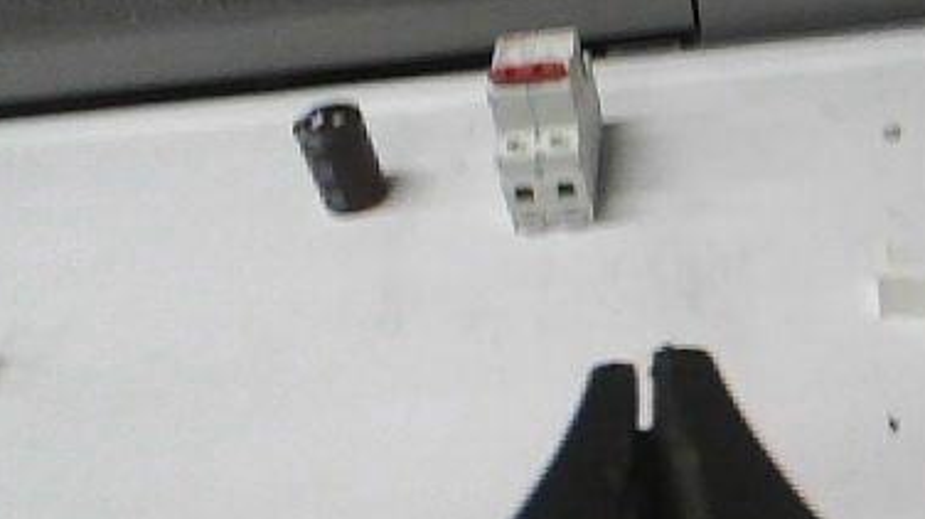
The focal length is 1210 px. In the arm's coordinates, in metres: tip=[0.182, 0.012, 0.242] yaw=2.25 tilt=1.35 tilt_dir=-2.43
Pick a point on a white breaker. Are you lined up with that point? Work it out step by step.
White breaker: at (539, 75)
Where the gripper would land, going straight down: below the image
Offset right in the image ≈ -0.069 m
Offset up in the image ≈ 0.337 m
Image right, in the arm's axes = (cos(yaw), sin(yaw)) = (cos(2.25), sin(2.25)) = (-0.628, 0.778)
Image up, in the arm's axes = (-sin(yaw), cos(yaw)) = (-0.778, -0.628)
Move = offset right × image right + offset up × image up = -0.069 × (-0.628, 0.778) + 0.337 × (-0.778, -0.628) = (-0.219, -0.265) m
New position = tip + move = (0.182, 0.012) + (-0.219, -0.265) = (-0.037, -0.253) m
Length of the move = √((-0.219)² + (-0.265)²) = 0.344 m
Lined up (within 0.02 m)? 0.344 ≥ 0.02, so no
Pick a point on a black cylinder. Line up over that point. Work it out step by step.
Black cylinder: at (333, 134)
Where the gripper would land, going straight down: below the image
Offset right in the image ≈ -0.165 m
Offset up in the image ≈ 0.350 m
Image right, in the arm's axes = (cos(yaw), sin(yaw)) = (cos(2.25), sin(2.25)) = (-0.628, 0.778)
Image up, in the arm's axes = (-sin(yaw), cos(yaw)) = (-0.778, -0.628)
Move = offset right × image right + offset up × image up = -0.165 × (-0.628, 0.778) + 0.350 × (-0.778, -0.628) = (-0.169, -0.348) m
New position = tip + move = (0.182, 0.012) + (-0.169, -0.348) = (0.013, -0.336) m
Length of the move = √((-0.169)² + (-0.348)²) = 0.387 m
Already lined up (within 0.02 m)? 0.387 ≥ 0.02, so no
